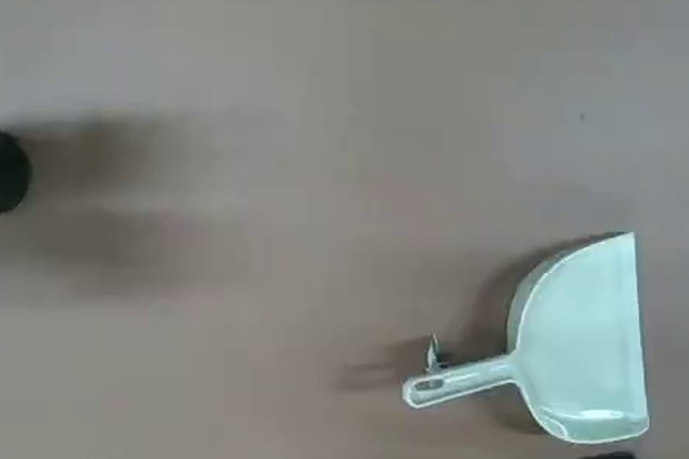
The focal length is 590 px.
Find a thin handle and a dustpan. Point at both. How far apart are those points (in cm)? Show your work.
Thin handle: pixel (424, 391), depth: about 62.1 cm
Dustpan: pixel (573, 363), depth: about 67.2 cm
Offset in the image plane: about 18.1 cm
Depth offset = 67.2 - 62.1 = 5.1 cm
Straight-line distance = sqrt(offset in the image plane^2 + depth offset^2) = sqrt(18.1^2 + 5.1^2) = 18.8 cm
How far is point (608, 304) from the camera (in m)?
0.66
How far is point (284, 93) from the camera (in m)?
0.63
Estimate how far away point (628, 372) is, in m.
0.67
